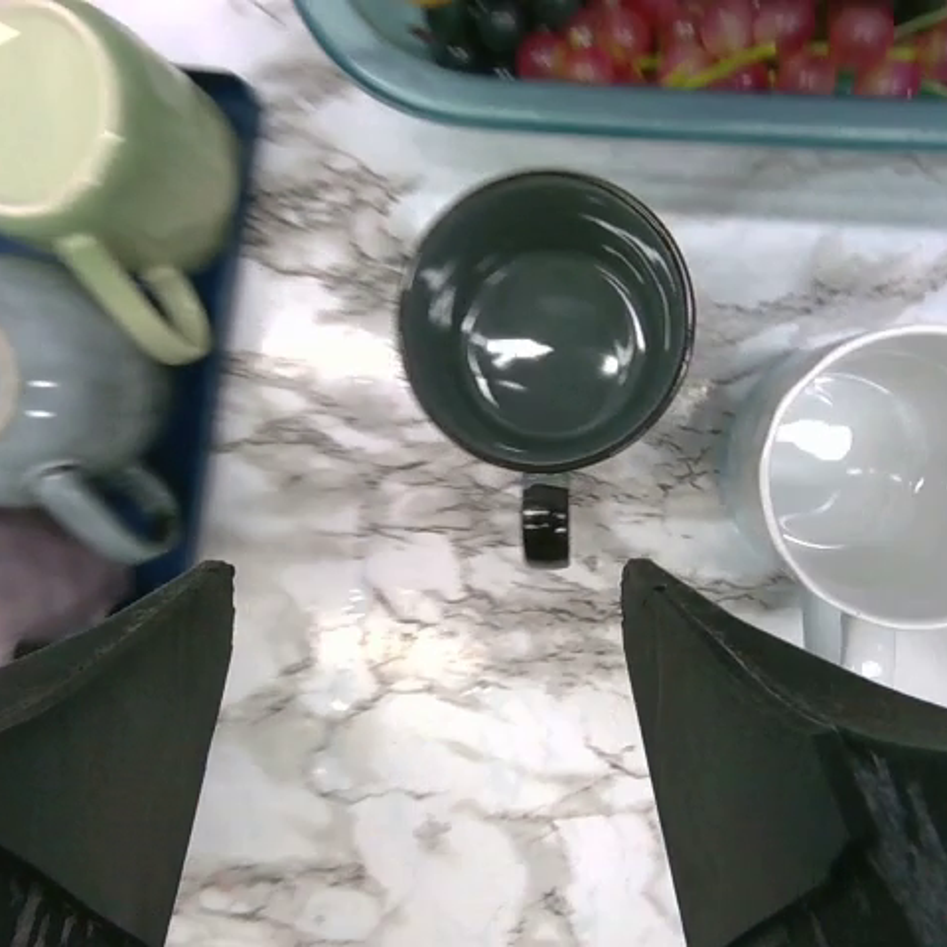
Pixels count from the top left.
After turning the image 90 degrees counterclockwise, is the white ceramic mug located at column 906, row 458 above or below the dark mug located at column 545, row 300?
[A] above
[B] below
[A]
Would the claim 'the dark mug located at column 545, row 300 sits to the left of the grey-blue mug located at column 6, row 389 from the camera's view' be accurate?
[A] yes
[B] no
[B]
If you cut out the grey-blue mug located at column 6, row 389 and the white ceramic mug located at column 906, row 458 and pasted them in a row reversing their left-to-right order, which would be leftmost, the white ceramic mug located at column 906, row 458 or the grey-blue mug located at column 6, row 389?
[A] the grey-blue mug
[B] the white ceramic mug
[B]
